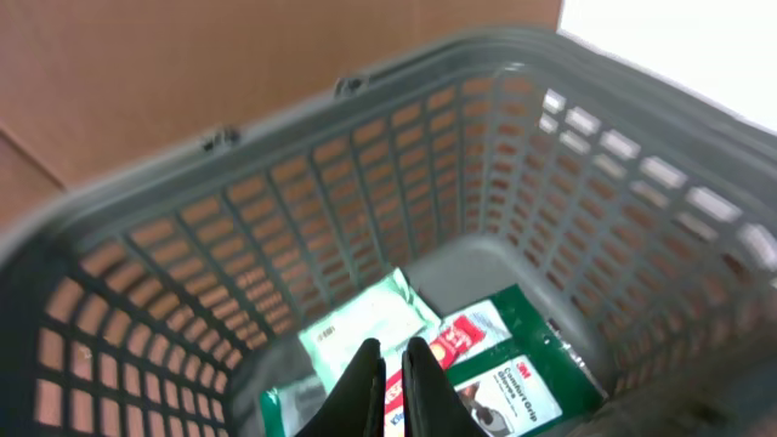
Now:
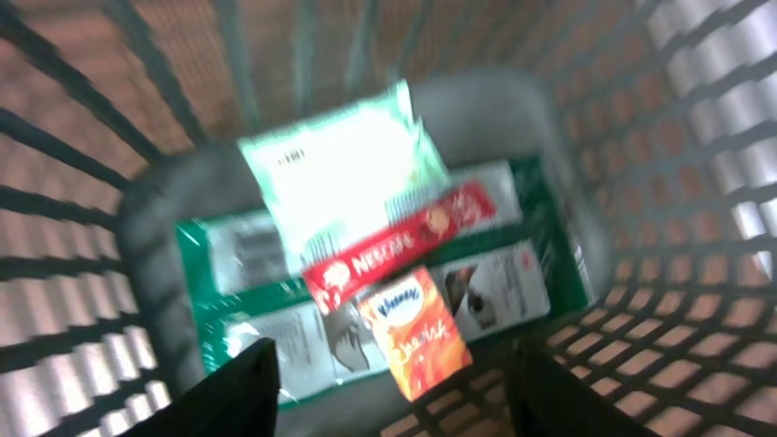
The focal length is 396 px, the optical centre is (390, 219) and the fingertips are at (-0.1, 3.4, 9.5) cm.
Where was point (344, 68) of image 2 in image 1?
[348, 276]
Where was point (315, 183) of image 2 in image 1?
[343, 346]
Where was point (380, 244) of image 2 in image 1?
[395, 381]
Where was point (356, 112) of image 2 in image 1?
[365, 294]
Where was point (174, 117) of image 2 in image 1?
[258, 327]
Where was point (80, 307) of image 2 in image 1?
out of view
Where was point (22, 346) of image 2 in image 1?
out of view
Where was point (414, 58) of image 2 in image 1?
[392, 252]
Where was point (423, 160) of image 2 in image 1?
[417, 314]
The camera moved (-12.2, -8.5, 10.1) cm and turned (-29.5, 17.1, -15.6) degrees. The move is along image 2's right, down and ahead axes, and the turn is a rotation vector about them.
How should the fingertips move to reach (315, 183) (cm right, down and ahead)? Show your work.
Match in image 1: (343, 346)
Lens distortion: small
Corrected for the turn = (343, 346) rotated by (29.5, -17.1, 15.6) degrees = (209, 103)
Disparity in x = 209 - 315 = -106 px
Pixels from centre = 209 - 390 = -181 px
Depth = (focal length · move right - pixels from centre · move ahead) / disparity = (396 · (-12.2) - (-181) · 10.1) / (-106) = (-4831.2 - (-1828.1)) / (-106) = -3003.1 / (-106) = 28.3 cm
Right of the camera = (x - centre x) · depth / focal length = (315 - 390) · 28.3 / 396 = -5.4 cm
Down from the camera = (y - centre y) · depth / focal length = (183 - 219) · 28.3 / 396 = -2.6 cm
From the fingertips = (right, down, depth) - fingertips = (-5.4, -2.6, 28.3) - (-0.1, 3.4, 9.5) = (-5.3, -6.0, 18.8) cm
Between the fingers? no
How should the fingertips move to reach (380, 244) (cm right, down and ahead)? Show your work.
Match in image 1: (395, 381)
Lens distortion: small
Corrected for the turn = (395, 381) rotated by (29.5, -17.1, 15.6) degrees = (260, 151)
Disparity in x = 260 - 380 = -120 px
Pixels from centre = 260 - 390 = -130 px
Depth = (focal length · move right - pixels from centre · move ahead) / disparity = (396 · (-12.2) - (-130) · 10.1) / (-120) = (-4831.2 - (-1313)) / (-120) = -3518.2 / (-120) = 29.3 cm
Right of the camera = (x - centre x) · depth / focal length = (380 - 390) · 29.3 / 396 = -0.7 cm
Down from the camera = (y - centre y) · depth / focal length = (244 - 219) · 29.3 / 396 = 1.8 cm
From the fingertips = (right, down, depth) - fingertips = (-0.7, 1.8, 29.3) - (-0.1, 3.4, 9.5) = (-0.6, -1.6, 19.8) cm
Between the fingers? no
